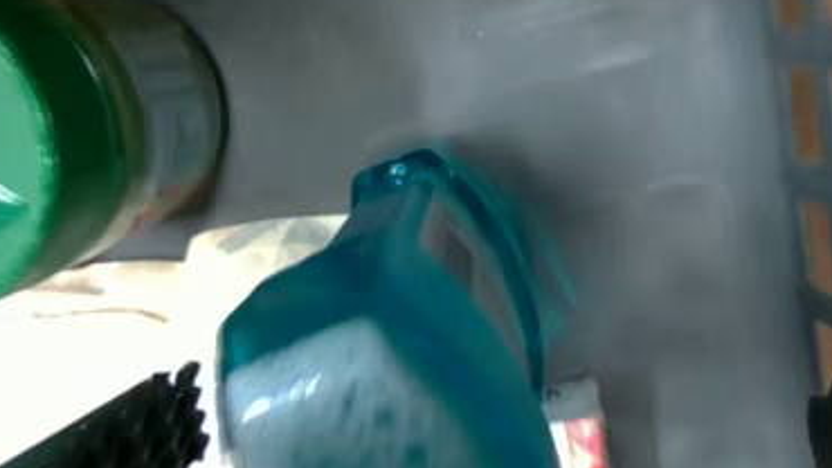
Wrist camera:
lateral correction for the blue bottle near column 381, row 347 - Left
